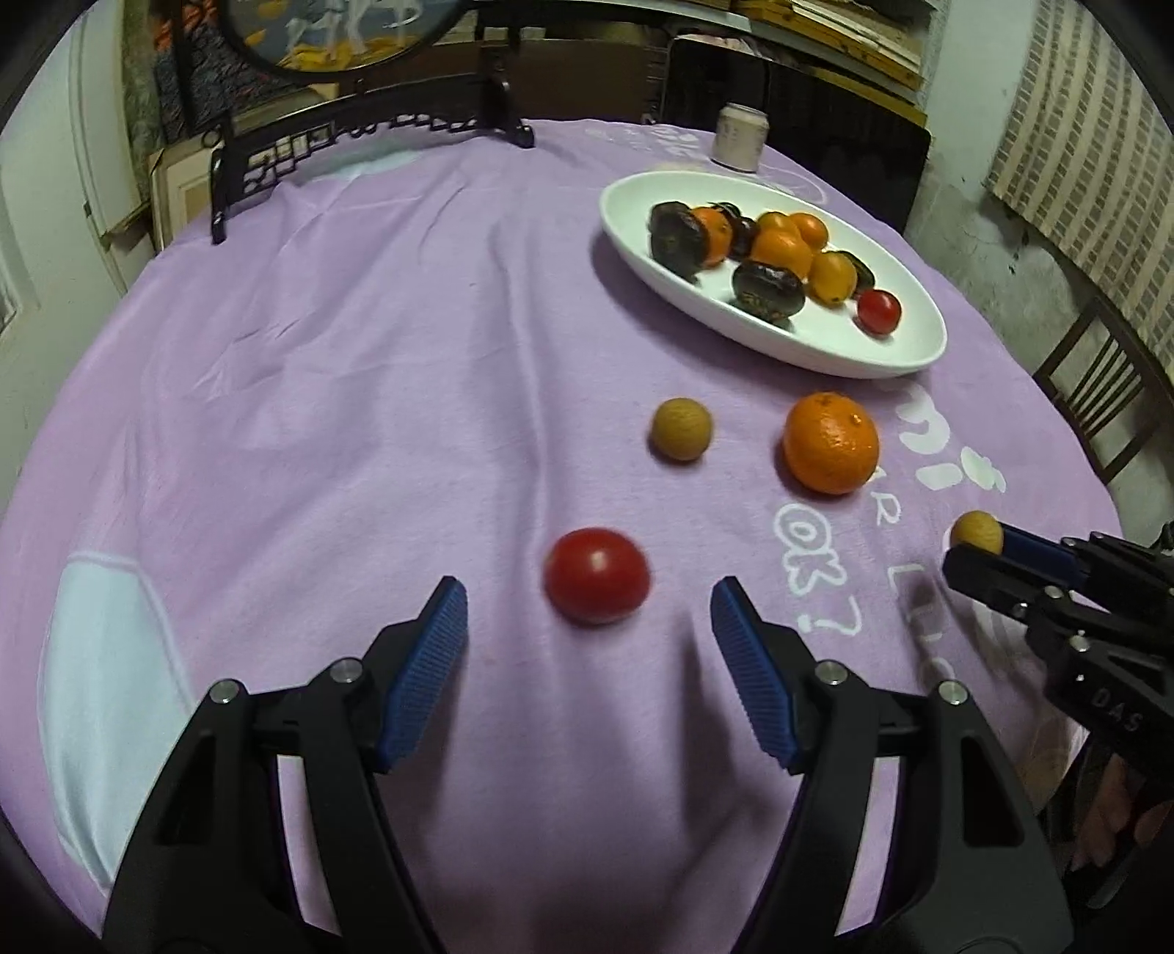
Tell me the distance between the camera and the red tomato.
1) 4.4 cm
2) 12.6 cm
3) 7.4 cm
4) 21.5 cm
2
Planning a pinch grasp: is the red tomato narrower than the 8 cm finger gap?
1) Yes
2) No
1
